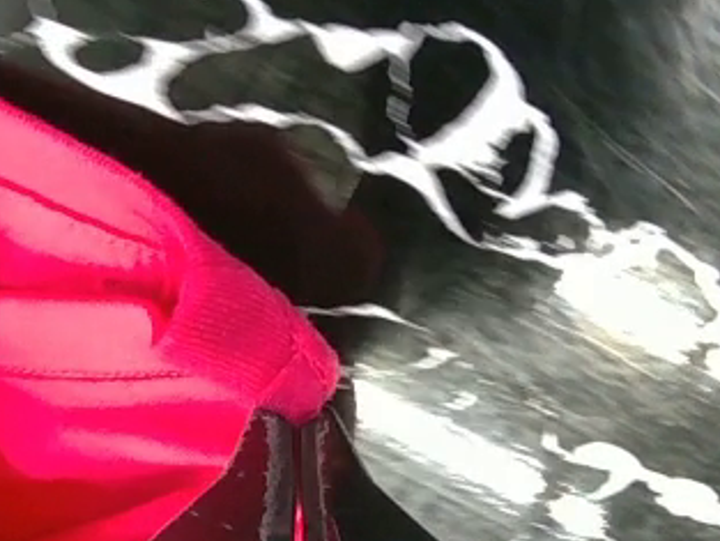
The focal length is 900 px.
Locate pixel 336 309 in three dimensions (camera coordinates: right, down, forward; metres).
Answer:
(-0.004, 0.007, 0.152)

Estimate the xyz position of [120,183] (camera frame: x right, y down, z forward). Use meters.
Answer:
(-0.038, -0.014, 0.140)

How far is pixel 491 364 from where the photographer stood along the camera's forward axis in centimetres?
15.1

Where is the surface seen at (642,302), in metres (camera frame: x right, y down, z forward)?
(0.043, 0.005, 0.139)

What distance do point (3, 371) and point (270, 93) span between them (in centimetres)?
7.4

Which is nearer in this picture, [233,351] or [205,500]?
[205,500]

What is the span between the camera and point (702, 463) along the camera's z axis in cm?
15.2

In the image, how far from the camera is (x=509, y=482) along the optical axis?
164mm

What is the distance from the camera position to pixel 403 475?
6.64 inches

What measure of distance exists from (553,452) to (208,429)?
2.40 inches

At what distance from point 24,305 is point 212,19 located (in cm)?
6.2

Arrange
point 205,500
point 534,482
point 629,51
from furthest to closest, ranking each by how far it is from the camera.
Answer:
point 534,482 > point 629,51 > point 205,500

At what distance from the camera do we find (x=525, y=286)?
5.57 inches

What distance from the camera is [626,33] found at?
4.67 inches

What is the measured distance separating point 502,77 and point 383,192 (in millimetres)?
25

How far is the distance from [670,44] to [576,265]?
0.035m

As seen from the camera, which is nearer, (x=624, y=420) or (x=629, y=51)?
(x=629, y=51)

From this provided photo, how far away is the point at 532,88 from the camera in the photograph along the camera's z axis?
12.5cm

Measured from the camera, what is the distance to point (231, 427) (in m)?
0.158

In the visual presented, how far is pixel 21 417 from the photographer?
0.543 feet

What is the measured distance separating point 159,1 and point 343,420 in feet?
0.259

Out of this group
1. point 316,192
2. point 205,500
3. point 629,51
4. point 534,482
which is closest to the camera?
point 205,500

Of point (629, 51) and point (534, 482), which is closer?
point (629, 51)
